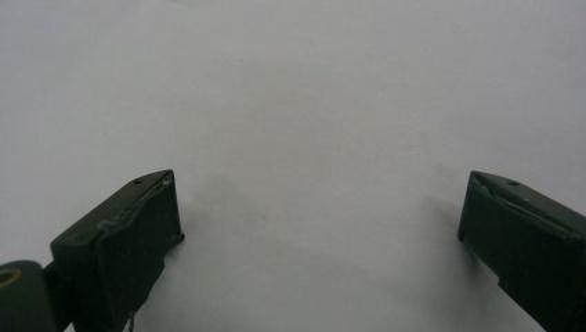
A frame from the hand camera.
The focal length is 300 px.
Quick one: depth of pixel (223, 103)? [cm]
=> 12.3 cm
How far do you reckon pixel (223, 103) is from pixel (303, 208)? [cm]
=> 5.5 cm
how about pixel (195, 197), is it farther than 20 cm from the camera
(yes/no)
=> No
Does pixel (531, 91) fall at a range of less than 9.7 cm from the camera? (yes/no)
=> No
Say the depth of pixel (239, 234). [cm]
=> 10.0 cm
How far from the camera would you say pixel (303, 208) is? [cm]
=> 10.4 cm
